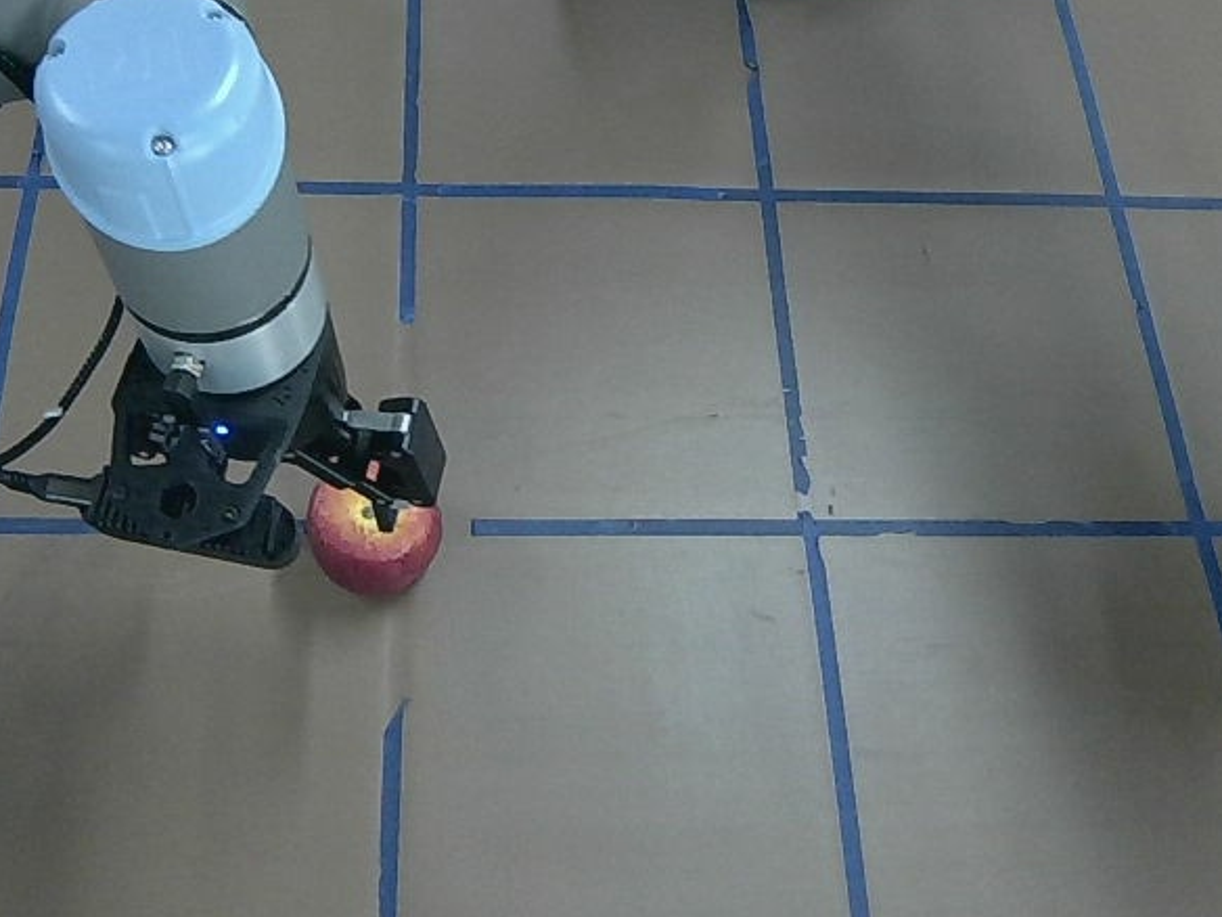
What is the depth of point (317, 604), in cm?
82.8
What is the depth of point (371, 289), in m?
0.934
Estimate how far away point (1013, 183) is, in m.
0.995
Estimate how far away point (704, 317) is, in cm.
93.7
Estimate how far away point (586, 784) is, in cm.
78.6
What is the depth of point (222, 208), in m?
0.483
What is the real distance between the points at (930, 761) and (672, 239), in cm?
35.7
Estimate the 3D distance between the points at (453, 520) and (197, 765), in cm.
19.5
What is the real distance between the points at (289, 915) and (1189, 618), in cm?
53.5
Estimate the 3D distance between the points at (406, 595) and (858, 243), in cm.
38.0
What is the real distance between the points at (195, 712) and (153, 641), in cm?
4.6
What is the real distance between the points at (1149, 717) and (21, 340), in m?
0.701
